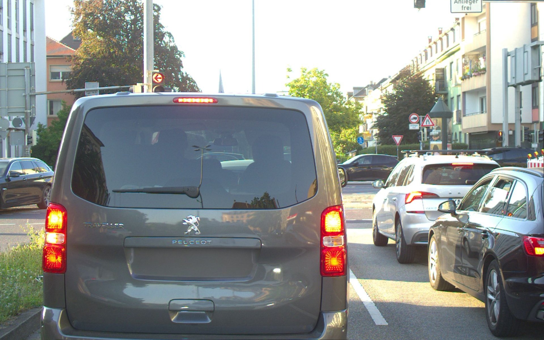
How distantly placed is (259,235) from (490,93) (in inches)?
2723

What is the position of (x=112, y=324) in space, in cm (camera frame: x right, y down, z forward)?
(-89, 89, 549)

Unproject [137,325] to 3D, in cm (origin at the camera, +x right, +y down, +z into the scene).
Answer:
(-75, 89, 548)

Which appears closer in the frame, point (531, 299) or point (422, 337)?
point (531, 299)

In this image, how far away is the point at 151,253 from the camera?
17.9 ft

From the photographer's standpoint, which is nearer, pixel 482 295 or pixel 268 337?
pixel 268 337

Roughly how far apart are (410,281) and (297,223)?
673 cm

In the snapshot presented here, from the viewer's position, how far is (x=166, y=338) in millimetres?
5487

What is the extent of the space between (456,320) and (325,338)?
3.99m

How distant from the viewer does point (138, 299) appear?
5482mm

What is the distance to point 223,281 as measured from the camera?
548cm

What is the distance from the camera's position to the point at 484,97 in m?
73.4

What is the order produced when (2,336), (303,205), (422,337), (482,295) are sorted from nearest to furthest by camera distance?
(303,205) < (2,336) < (422,337) < (482,295)

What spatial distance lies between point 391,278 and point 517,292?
471cm

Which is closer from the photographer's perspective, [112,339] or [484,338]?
[112,339]

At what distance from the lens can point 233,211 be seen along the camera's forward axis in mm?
5470

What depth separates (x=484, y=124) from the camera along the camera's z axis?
69.7 metres

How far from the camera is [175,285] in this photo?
18.1 ft

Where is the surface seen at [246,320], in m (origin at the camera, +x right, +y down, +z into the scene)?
(-0.14, 0.86, 5.47)

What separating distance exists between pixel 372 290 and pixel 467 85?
6662 cm

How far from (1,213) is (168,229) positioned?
66.7ft

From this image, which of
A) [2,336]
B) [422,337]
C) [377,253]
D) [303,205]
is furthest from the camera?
[377,253]

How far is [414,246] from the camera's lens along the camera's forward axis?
13439 mm
